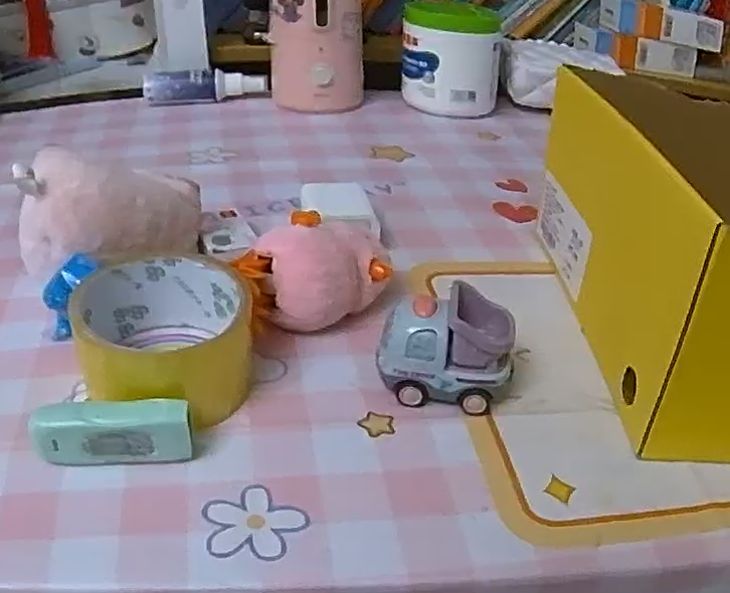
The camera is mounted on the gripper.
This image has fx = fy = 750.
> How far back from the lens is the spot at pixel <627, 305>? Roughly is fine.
34 cm
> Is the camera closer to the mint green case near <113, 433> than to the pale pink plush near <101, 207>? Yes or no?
Yes
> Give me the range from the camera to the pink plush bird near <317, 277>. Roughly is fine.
36 cm
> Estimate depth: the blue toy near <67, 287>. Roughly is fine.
34 cm
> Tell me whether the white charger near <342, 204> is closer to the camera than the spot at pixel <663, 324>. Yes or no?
No
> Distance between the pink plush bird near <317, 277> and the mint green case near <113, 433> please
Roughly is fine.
12 cm
